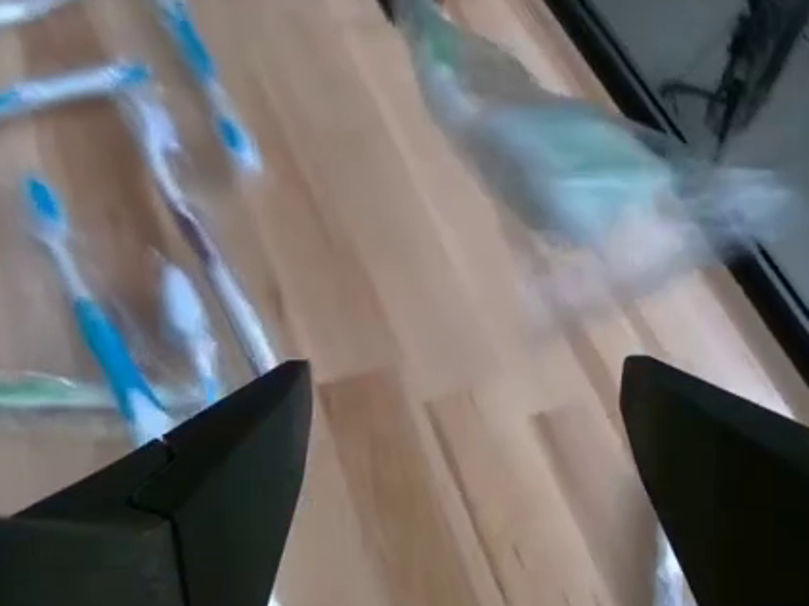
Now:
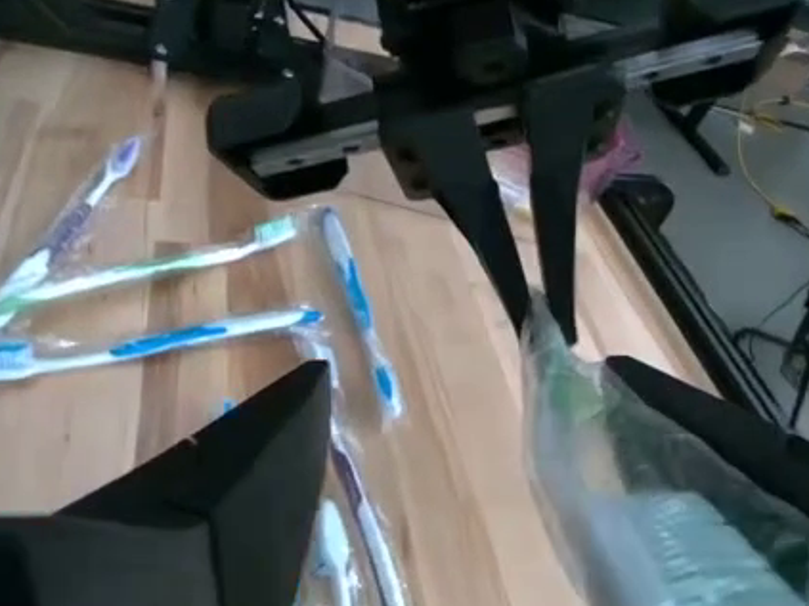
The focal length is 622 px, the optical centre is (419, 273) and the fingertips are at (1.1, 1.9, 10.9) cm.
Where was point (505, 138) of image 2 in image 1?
out of view
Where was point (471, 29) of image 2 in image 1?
out of view
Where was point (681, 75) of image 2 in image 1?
out of view
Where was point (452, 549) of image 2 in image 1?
[331, 301]
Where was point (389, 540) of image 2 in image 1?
[252, 298]
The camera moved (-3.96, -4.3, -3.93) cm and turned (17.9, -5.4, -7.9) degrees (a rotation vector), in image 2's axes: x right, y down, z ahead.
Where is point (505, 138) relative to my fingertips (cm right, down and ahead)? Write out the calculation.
In image 1: out of view, so can't triangulate
Depth: about 22.3 cm
Right of the camera = (x - centre x) * depth / focal length = (505 - 419) * 22.3 / 622 = 3.1 cm
Down from the camera = (y - centre y) * depth / focal length = (138 - 273) * 22.3 / 622 = -4.8 cm
From the fingertips = (right, down, depth) - fingertips = (3.1, -4.8, 22.3) - (1.1, 1.9, 10.9) = (2.0, -6.7, 11.4) cm
Between the fingers? no
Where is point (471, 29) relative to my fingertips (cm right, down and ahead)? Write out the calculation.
In image 1: out of view, so can't triangulate
Depth: about 18.7 cm
Right of the camera = (x - centre x) * depth / focal length = (471 - 419) * 18.7 / 622 = 1.6 cm
Down from the camera = (y - centre y) * depth / focal length = (29 - 273) * 18.7 / 622 = -7.3 cm
From the fingertips = (right, down, depth) - fingertips = (1.6, -7.3, 18.7) - (1.1, 1.9, 10.9) = (0.5, -9.2, 7.8) cm
Between the fingers? no
